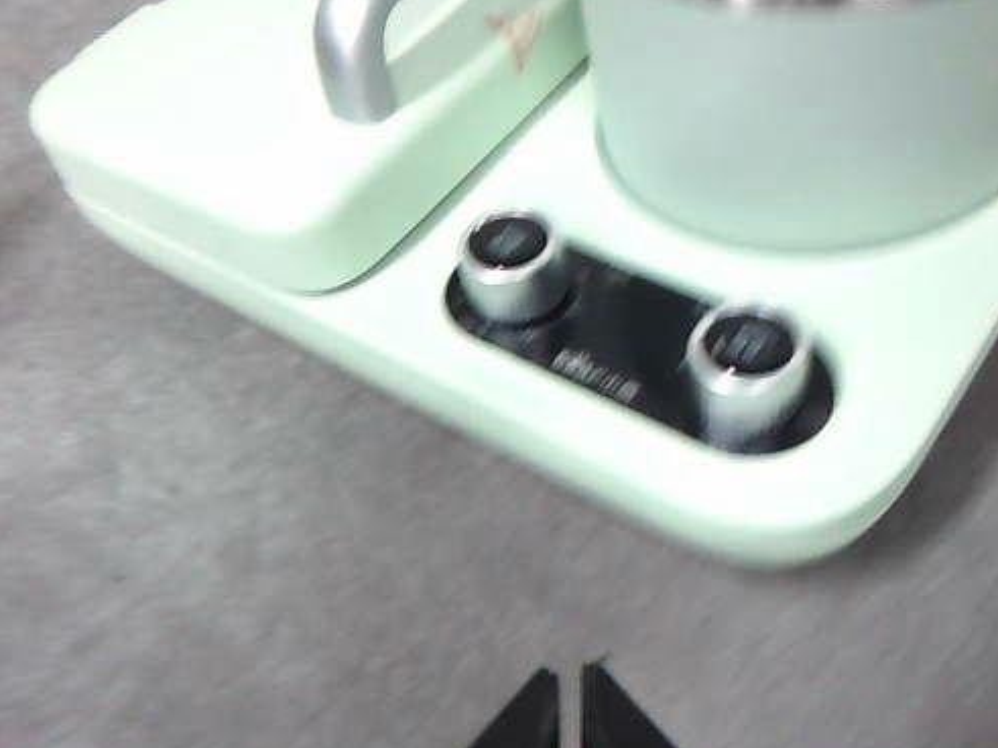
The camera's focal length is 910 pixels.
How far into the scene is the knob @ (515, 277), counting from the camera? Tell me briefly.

About 28.4cm.

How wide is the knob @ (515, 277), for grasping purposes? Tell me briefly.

Approximately 3.4cm.

